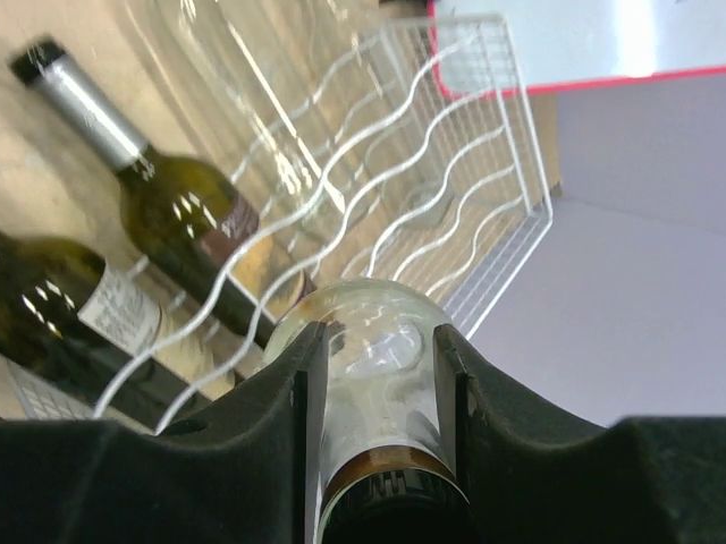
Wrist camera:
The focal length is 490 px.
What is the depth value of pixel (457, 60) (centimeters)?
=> Approximately 45.2 cm.
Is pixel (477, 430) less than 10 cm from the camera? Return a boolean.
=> True
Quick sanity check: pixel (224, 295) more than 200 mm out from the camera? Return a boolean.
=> True
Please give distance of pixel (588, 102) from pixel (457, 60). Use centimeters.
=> Close to 30.8 cm.
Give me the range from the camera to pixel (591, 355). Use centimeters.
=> I'd say 55.1 cm.
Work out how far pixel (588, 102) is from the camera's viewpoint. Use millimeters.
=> Roughly 663 mm.
